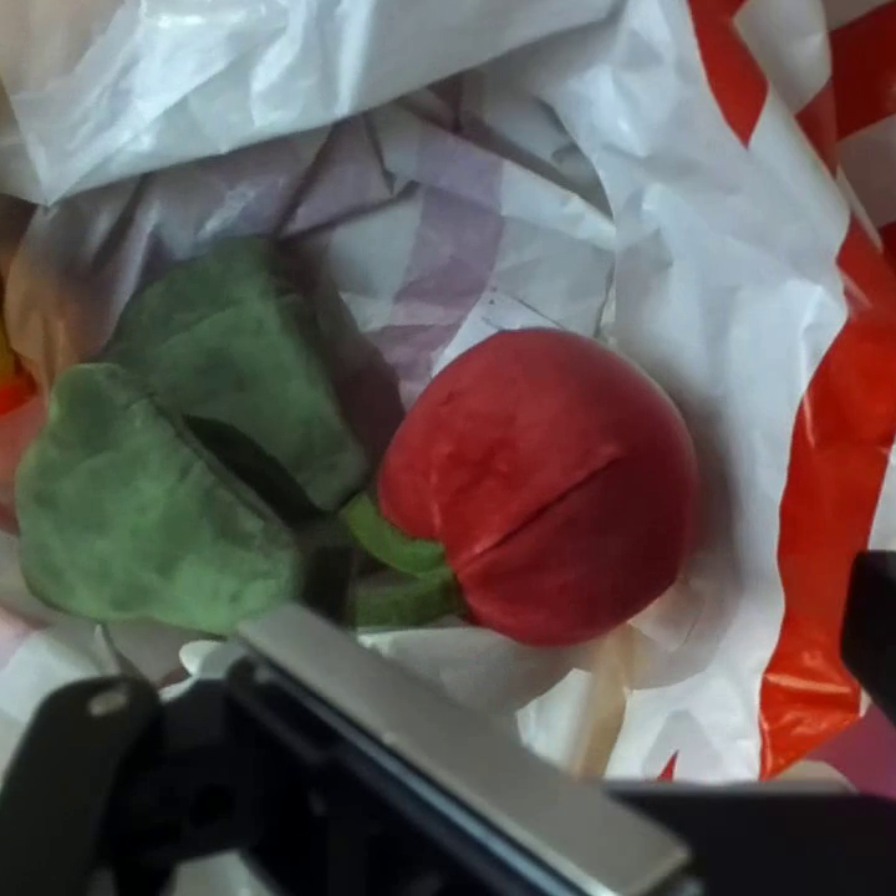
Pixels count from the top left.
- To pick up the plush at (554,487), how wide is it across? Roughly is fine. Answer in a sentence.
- Width-wise, the plush at (554,487) comes in at 0.07 m.
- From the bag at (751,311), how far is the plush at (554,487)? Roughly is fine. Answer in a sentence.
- From the bag at (751,311) to the plush at (554,487) it is 0.06 m.
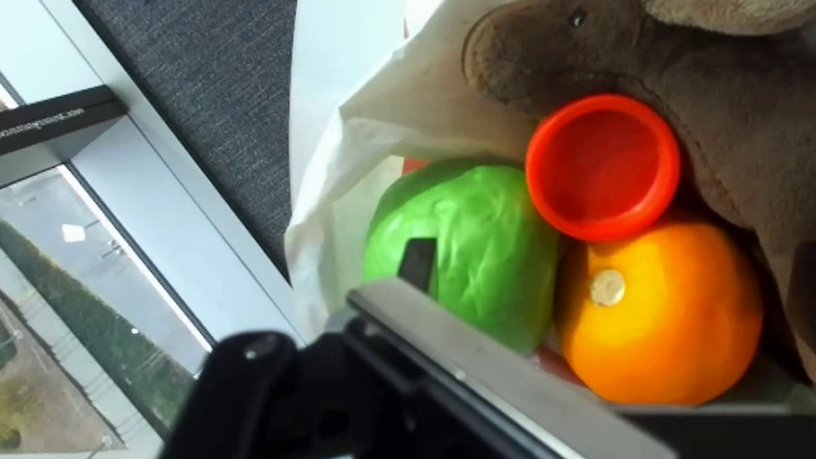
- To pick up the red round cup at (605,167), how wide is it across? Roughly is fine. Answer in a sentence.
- Width-wise, the red round cup at (605,167) comes in at 0.05 m.
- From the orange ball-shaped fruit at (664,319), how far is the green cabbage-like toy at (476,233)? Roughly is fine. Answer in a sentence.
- From the orange ball-shaped fruit at (664,319) to the green cabbage-like toy at (476,233) it is 0.07 m.
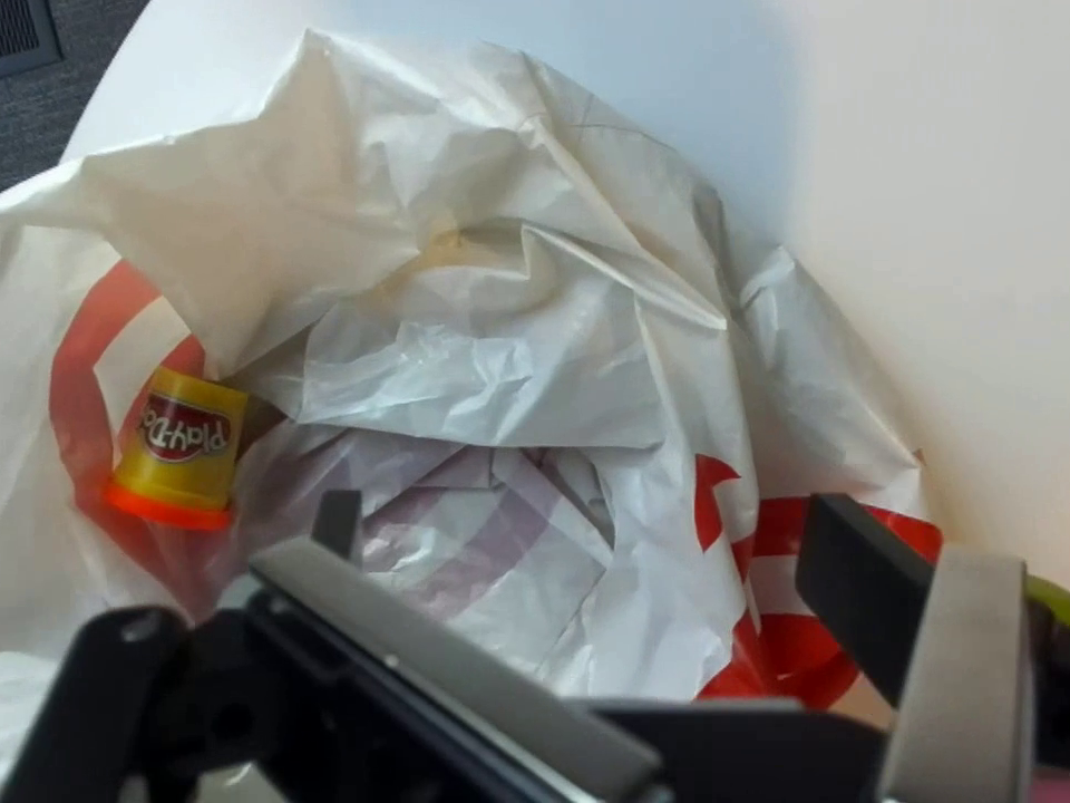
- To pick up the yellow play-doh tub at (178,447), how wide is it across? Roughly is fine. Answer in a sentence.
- Width-wise, the yellow play-doh tub at (178,447) comes in at 0.04 m.
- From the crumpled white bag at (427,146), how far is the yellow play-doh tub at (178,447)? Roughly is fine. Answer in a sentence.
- From the crumpled white bag at (427,146) to the yellow play-doh tub at (178,447) it is 0.15 m.
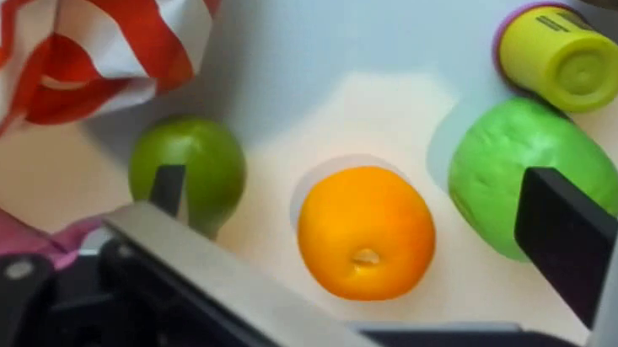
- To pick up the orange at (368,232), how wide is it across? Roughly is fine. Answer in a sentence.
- Width-wise, the orange at (368,232) comes in at 0.08 m.
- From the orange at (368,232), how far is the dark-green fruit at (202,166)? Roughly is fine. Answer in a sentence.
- From the orange at (368,232) to the dark-green fruit at (202,166) it is 0.09 m.
